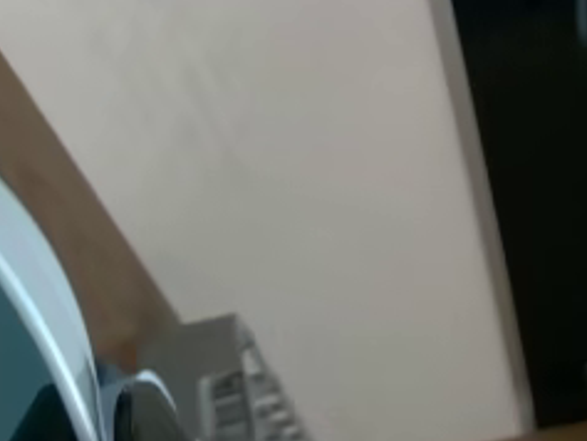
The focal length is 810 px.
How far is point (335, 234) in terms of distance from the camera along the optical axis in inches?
35.80

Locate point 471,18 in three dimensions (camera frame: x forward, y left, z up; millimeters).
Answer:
(806, -164, 193)

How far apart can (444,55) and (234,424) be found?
0.377 metres

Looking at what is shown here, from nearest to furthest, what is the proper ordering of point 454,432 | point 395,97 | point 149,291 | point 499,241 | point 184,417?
point 184,417 → point 395,97 → point 149,291 → point 499,241 → point 454,432

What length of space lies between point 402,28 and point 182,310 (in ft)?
1.382

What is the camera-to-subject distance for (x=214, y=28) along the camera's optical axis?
0.681m

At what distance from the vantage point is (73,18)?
0.641 meters

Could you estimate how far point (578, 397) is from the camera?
1.353 m

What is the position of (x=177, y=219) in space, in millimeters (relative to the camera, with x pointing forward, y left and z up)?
(843, 123, 1)

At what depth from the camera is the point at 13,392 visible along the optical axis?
0.382 ft

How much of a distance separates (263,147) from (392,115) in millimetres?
125

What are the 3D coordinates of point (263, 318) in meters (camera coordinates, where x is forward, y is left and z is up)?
(0.998, 0.040, -0.116)

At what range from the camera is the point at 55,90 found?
2.265 ft

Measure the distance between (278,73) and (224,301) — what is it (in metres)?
0.328

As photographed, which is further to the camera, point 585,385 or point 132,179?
point 585,385

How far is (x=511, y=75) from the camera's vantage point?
34.62 inches

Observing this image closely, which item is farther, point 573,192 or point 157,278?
point 573,192

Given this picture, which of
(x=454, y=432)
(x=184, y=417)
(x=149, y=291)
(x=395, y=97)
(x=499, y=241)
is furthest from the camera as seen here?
(x=454, y=432)

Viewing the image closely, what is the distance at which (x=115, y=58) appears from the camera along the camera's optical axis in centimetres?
67.9

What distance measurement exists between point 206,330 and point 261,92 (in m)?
0.234

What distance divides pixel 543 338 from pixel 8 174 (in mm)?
904

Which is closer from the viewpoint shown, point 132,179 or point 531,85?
point 132,179

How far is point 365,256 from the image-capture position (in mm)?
949
